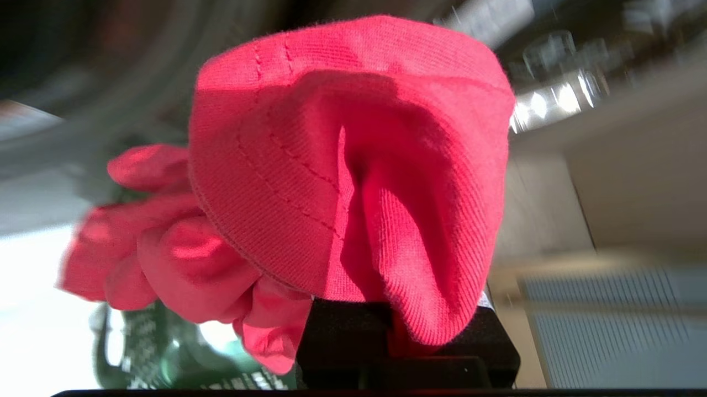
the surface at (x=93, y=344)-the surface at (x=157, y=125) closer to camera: The surface at (x=157, y=125)
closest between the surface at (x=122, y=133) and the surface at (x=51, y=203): The surface at (x=122, y=133)
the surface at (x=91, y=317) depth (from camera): 62 cm
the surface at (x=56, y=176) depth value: 43 cm
